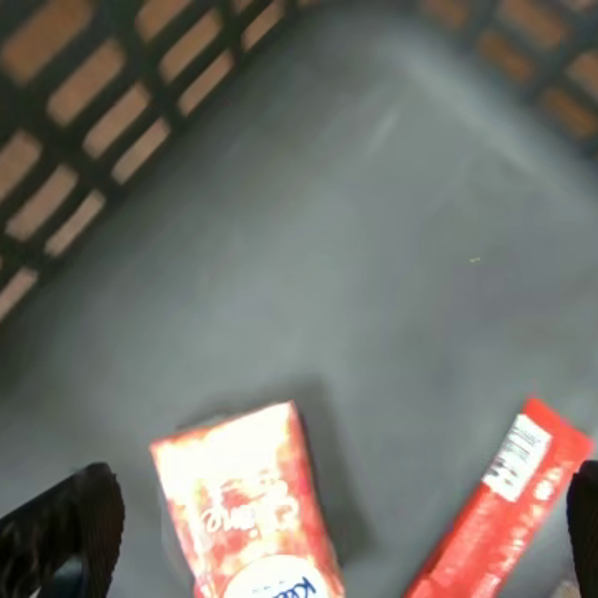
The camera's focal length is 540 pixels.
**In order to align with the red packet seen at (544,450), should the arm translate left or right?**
Right.

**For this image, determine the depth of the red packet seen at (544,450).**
0.227 metres.

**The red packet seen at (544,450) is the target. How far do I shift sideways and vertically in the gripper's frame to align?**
Right by 0.083 metres / down by 0.085 metres.

